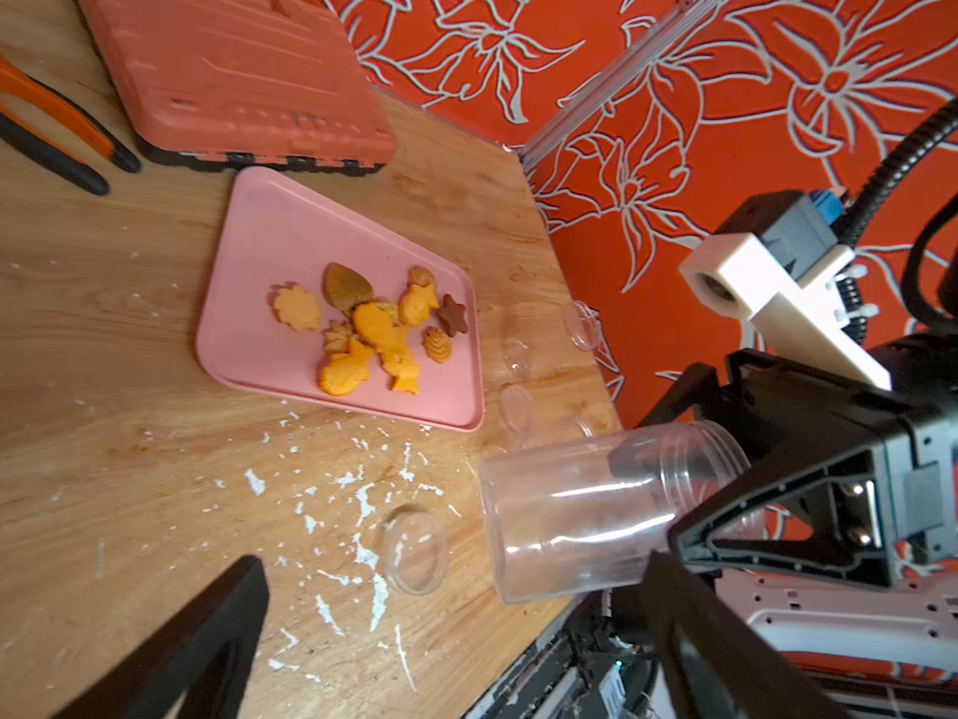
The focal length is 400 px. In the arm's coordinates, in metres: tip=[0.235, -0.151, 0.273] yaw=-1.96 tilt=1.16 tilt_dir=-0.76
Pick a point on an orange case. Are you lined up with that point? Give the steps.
Orange case: pixel (238, 78)
Spot straight below the gripper: (194, 601)
Gap right in the image: about -0.094 m (as if seen from straight overhead; perspective puts the point's pixel right of the landing spot)
Gap up in the image: about 0.379 m
Image right, in the arm's axes = (cos(yaw), sin(yaw)) = (cos(-1.96), sin(-1.96)) = (-0.379, -0.925)
Image up, in the arm's axes = (-sin(yaw), cos(yaw)) = (0.925, -0.379)
Move = gap right * image right + gap up * image up = -0.094 * (-0.379, -0.925) + 0.379 * (0.925, -0.379) = (0.386, -0.057) m
Target = tip + move = (0.235, -0.151) + (0.386, -0.057) = (0.621, -0.208) m
Distance to move = sqrt(0.386^2 + (-0.057)^2) = 0.390 m
Lined up (within 0.02 m)? 0.390 >= 0.02, so no
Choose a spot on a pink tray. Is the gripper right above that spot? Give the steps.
Pink tray: pixel (290, 230)
Spot straight below the gripper: (194, 601)
Gap right in the image: about -0.005 m (as if seen from straight overhead; perspective puts the point's pixel right of the landing spot)
Gap up in the image: about 0.306 m
Image right, in the arm's axes = (cos(yaw), sin(yaw)) = (cos(-1.96), sin(-1.96)) = (-0.379, -0.925)
Image up, in the arm's axes = (-sin(yaw), cos(yaw)) = (0.925, -0.379)
Move = gap right * image right + gap up * image up = -0.005 * (-0.379, -0.925) + 0.306 * (0.925, -0.379) = (0.285, -0.111) m
Target = tip + move = (0.235, -0.151) + (0.285, -0.111) = (0.520, -0.262) m
Distance to move = sqrt(0.285^2 + (-0.111)^2) = 0.306 m
Lined up (within 0.02 m)? 0.306 >= 0.02, so no
